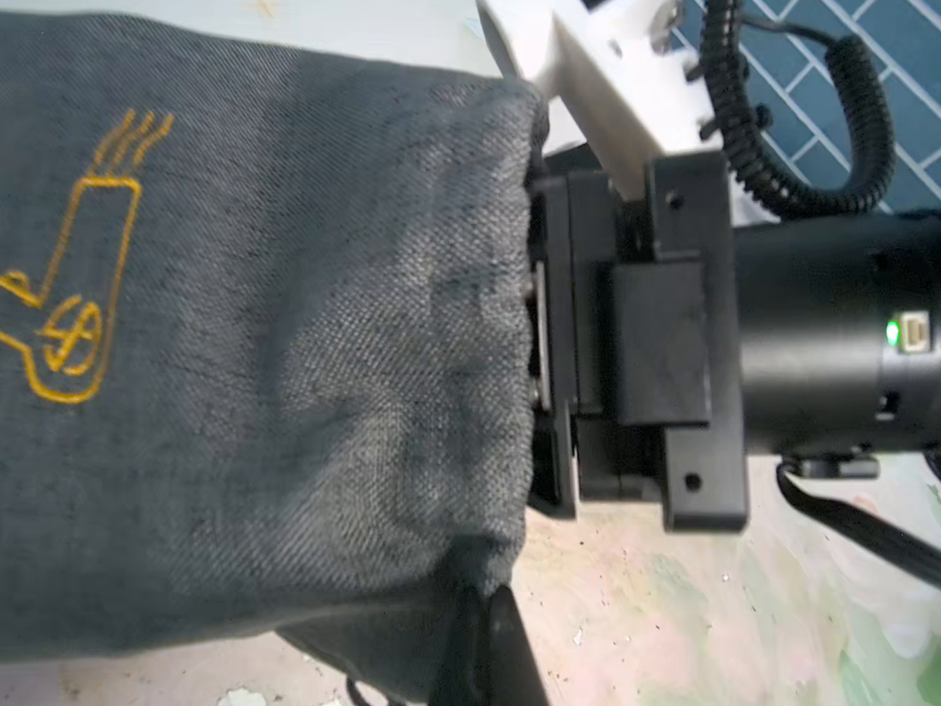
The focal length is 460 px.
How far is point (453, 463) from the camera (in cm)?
8.8
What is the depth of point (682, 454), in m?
0.079
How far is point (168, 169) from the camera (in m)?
0.107
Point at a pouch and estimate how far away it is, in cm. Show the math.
Position in the image: (196, 314)
Endpoints: (170, 644), (199, 33)
Span in pixels = √((199 − 170)² + (644 − 33)²) = 612 px
Actual span ≈ 13.5 cm
Depth = focal length × actual span / span in pixels = 460 × 13.5 / 612 = 10.1 cm
